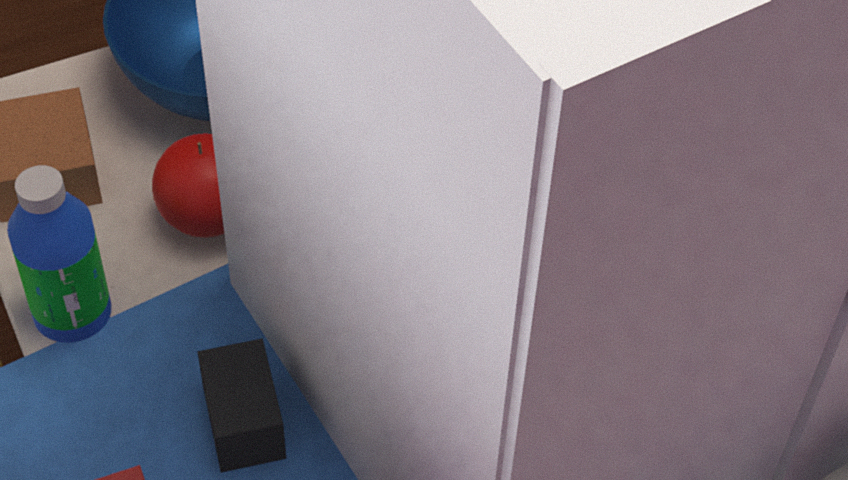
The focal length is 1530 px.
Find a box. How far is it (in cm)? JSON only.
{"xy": [242, 405], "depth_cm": 98.6}
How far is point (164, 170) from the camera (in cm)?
108.9
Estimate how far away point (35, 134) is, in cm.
112.9
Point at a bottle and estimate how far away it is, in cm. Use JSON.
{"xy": [58, 258], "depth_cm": 99.6}
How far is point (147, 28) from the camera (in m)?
1.228
